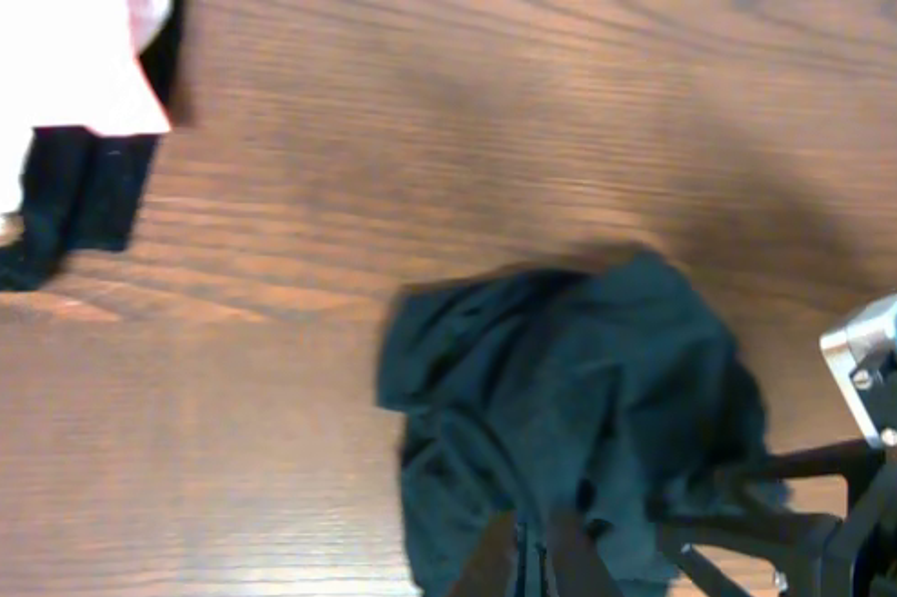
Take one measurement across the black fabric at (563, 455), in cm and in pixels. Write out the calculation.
Real size ≈ 22.0 cm
Edges: (401, 483), (763, 422)
Size in the image = √((763 - 401)² + (483 - 422)²) = 367 px
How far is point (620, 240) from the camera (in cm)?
38.2
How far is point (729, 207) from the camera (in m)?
0.404
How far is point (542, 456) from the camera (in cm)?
29.5
